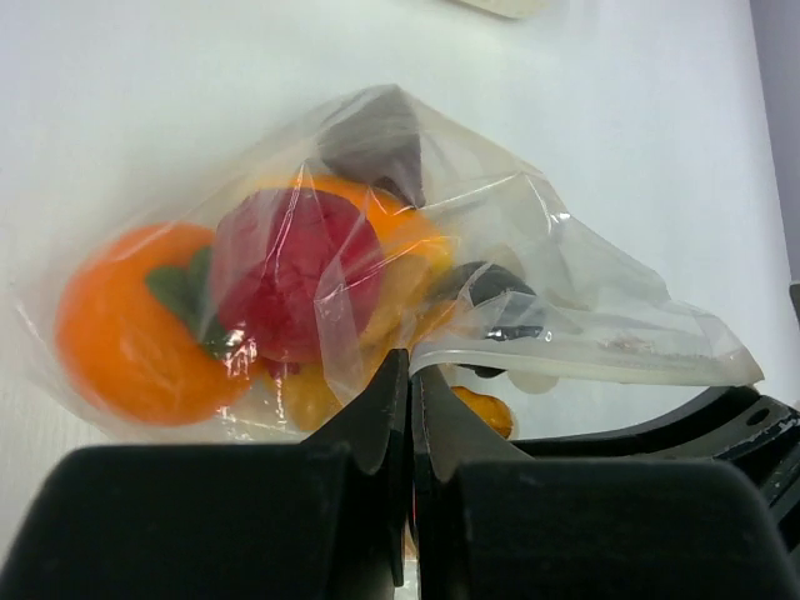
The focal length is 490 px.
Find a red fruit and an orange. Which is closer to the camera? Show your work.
Red fruit: pixel (298, 255), depth ≈ 20.3 cm
Orange: pixel (131, 359), depth ≈ 18.2 cm
Compare the depths: 18.2 < 20.3
Answer: orange
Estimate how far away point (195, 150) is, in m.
0.254
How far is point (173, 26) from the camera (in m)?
0.259
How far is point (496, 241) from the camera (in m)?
0.341
